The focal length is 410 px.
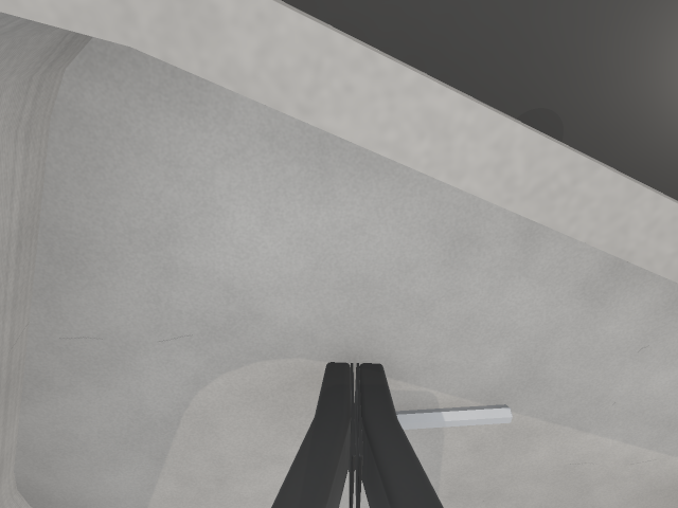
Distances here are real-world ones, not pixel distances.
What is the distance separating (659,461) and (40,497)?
224mm

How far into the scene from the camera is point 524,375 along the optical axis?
0.13 m

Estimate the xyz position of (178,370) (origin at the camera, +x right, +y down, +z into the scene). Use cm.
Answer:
(-4.5, 3.3, 11.6)

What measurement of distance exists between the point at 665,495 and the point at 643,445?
42 millimetres

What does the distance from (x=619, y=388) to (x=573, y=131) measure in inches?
3.54

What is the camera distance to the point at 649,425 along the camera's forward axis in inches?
5.64

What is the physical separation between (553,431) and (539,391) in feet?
0.07

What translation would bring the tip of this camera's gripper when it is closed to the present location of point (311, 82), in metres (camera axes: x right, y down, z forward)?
(-0.006, -0.049, -0.100)

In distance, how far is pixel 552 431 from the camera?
5.56 inches

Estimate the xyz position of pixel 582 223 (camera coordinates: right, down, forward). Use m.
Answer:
(0.015, -0.002, 0.026)

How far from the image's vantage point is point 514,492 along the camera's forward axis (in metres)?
0.16

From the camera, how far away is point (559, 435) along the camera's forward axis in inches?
5.62

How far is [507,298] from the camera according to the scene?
0.362 ft

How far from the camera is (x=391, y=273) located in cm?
10.4

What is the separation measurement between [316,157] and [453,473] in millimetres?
128

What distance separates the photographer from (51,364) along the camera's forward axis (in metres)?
0.11

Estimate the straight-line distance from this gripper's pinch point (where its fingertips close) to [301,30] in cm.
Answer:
11.4

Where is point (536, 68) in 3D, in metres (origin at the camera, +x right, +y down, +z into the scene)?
(0.040, -0.038, 0.084)

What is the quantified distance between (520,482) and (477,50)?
0.501 ft

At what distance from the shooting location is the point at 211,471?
140 millimetres
